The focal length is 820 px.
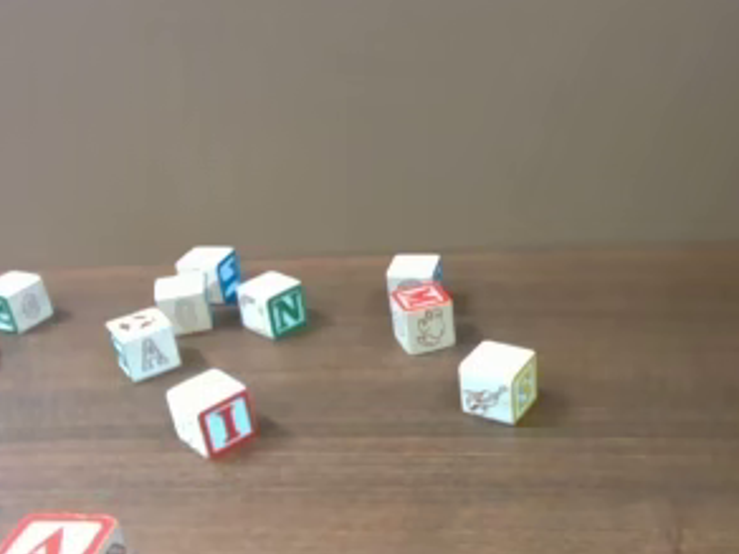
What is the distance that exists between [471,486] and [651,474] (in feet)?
0.28

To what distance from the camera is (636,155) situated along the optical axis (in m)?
0.57

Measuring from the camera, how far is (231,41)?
58.8 centimetres

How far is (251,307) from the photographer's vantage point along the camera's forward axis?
0.53m

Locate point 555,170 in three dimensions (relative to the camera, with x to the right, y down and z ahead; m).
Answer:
(0.136, -0.077, 0.590)

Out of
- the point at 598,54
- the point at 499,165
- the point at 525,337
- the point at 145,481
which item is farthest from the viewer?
the point at 499,165

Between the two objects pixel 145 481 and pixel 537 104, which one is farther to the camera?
pixel 537 104

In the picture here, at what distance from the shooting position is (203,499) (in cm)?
39.5

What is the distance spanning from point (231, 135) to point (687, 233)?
342mm

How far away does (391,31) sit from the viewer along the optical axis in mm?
567

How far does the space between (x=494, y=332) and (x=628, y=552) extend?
20.1cm

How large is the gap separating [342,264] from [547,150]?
0.17m

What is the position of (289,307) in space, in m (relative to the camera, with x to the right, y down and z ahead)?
(-0.048, 0.020, 0.533)

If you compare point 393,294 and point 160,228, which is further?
point 160,228

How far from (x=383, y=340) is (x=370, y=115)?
0.17m

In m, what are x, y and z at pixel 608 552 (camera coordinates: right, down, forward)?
(0.100, 0.115, 0.325)

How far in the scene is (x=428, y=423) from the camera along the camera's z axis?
1.399 ft

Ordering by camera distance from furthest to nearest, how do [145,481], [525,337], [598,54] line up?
[598,54] > [525,337] > [145,481]

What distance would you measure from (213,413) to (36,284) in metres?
0.24

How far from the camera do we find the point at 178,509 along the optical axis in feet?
1.28

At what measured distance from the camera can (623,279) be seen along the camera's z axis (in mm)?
550

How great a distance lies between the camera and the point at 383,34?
1.865 feet

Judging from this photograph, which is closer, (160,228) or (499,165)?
(499,165)
